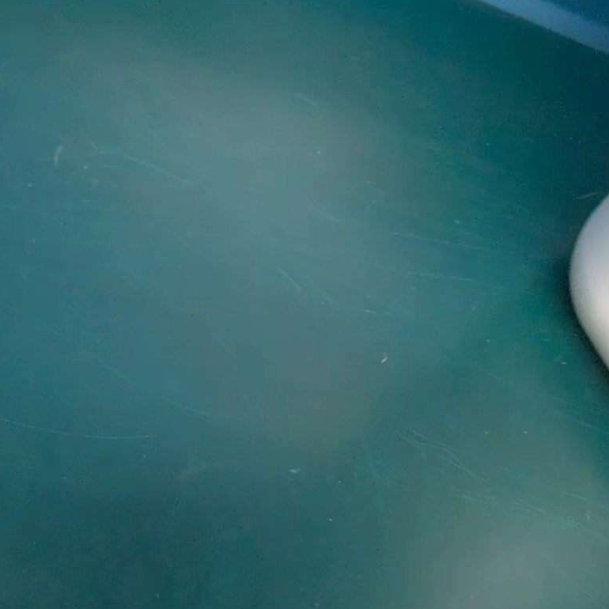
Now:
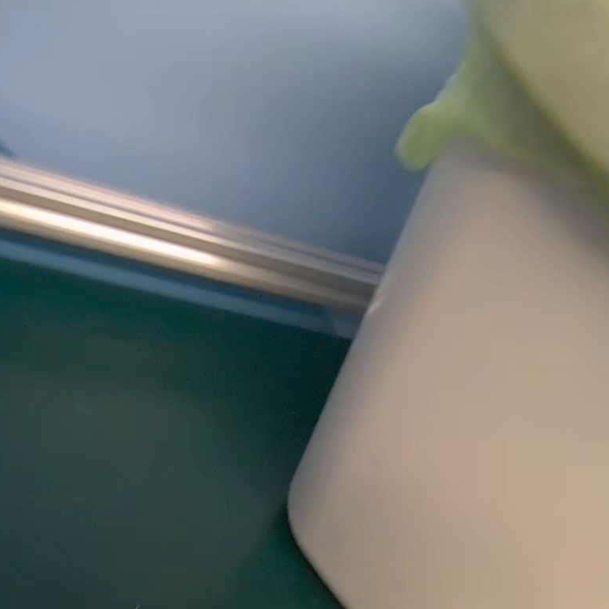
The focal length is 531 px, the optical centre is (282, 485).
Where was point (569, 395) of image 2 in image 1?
out of view
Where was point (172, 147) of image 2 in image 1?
out of view
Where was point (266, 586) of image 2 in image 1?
[533, 363]
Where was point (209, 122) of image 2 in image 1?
out of view
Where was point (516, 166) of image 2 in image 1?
out of view
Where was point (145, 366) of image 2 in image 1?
[386, 62]
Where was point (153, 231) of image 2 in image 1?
out of view
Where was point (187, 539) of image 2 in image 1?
[441, 290]
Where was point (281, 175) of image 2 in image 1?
out of view
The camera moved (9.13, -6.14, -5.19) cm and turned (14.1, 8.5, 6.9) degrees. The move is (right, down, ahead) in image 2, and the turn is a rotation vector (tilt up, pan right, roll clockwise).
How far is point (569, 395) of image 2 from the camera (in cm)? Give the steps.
Same point in image 1: out of view, so can't triangulate
Depth ~ 18.4 cm
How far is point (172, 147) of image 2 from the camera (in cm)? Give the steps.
Same point in image 1: out of view, so can't triangulate
Depth ~ 36.4 cm
